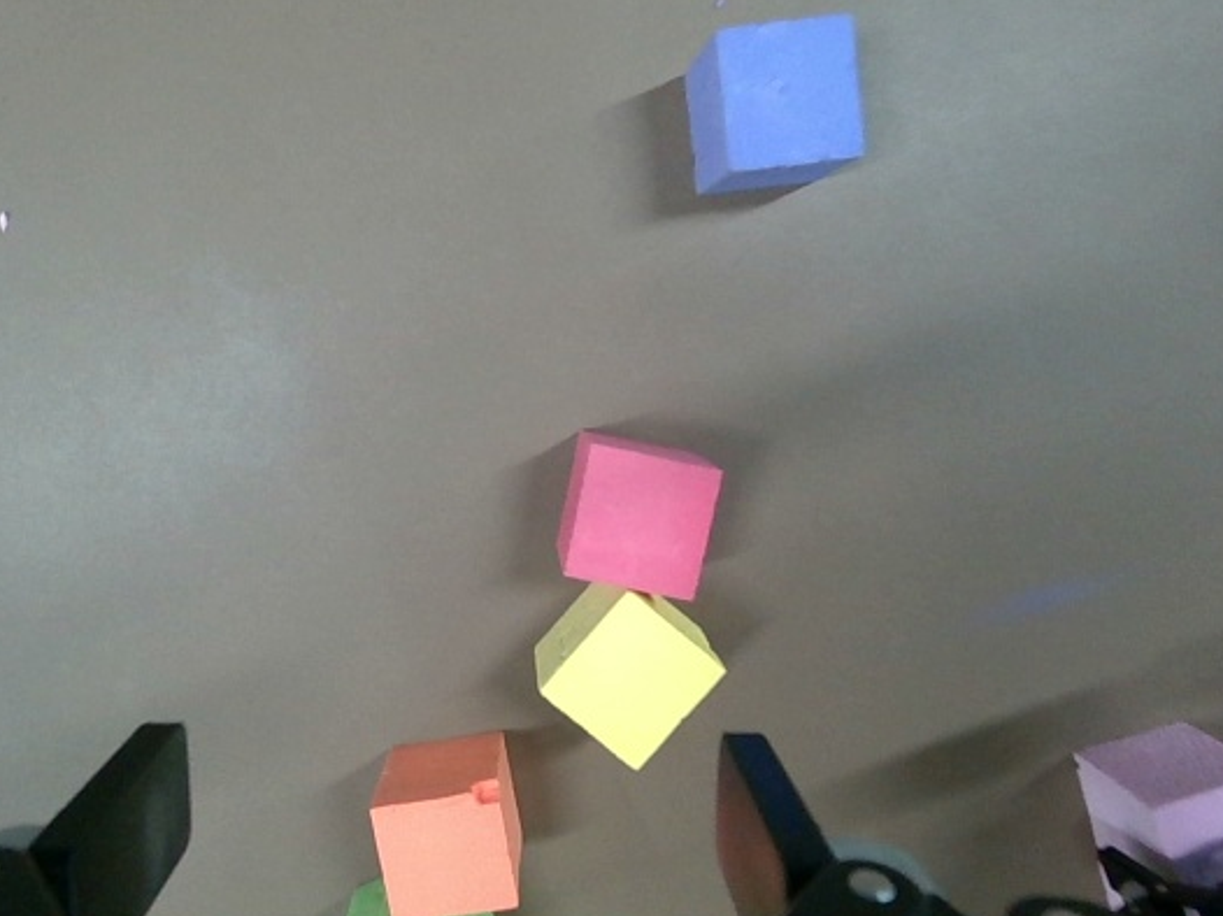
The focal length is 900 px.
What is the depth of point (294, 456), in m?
0.45
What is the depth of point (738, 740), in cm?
14.6
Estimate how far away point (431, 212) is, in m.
0.44
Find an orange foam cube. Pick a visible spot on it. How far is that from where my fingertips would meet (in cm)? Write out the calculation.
Where the fingertips would meet: at (455, 778), depth: about 16.4 cm
Orange foam cube: at (447, 824), depth: about 40.8 cm
Forward = object depth - fingertip depth = 40.8 - 16.4 = 24.4 cm
Right of the fingertips: about -1.9 cm
Down from the fingertips: about 11.4 cm
Straight-line distance = sqrt(forward^2 + right^2 + down^2) = sqrt(24.4^2 + (-1.9)^2 + 11.4^2) = 27.0 cm
